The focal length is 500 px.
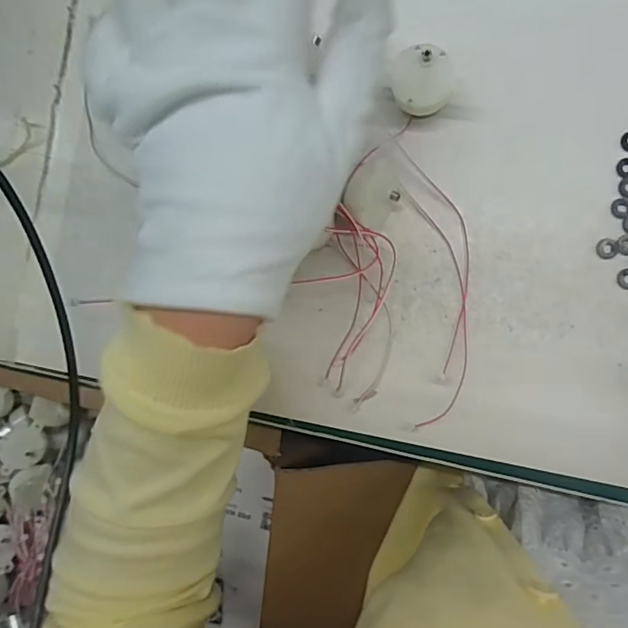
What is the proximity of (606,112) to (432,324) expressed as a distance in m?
0.144

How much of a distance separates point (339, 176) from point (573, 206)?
5.42 inches

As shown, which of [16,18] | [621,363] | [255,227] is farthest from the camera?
[16,18]

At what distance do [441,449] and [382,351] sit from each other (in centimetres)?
6.0

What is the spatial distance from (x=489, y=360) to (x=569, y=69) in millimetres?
160

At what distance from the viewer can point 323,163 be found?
0.187 meters

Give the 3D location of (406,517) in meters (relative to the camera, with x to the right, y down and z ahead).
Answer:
(0.070, 0.152, 0.369)

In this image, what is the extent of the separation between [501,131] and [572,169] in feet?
0.141

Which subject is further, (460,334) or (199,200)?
(460,334)

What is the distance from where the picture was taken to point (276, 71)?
0.180 metres

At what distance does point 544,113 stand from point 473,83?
0.041 m

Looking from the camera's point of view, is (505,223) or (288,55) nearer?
(288,55)

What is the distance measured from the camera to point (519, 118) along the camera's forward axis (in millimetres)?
257

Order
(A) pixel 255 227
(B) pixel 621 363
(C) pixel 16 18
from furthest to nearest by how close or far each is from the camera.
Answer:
1. (C) pixel 16 18
2. (B) pixel 621 363
3. (A) pixel 255 227

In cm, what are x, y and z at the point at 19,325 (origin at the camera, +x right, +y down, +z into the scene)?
(-18.0, 0.6, 32.5)

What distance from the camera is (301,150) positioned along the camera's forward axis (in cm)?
18.0

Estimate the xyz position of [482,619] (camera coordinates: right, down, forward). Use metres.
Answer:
(0.070, 0.126, 0.202)

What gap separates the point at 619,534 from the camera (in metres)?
0.249

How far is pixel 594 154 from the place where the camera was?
24.6 cm

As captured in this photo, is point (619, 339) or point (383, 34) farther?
point (619, 339)

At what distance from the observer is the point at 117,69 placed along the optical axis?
19.5 cm

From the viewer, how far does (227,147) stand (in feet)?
0.594

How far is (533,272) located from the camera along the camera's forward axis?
254mm
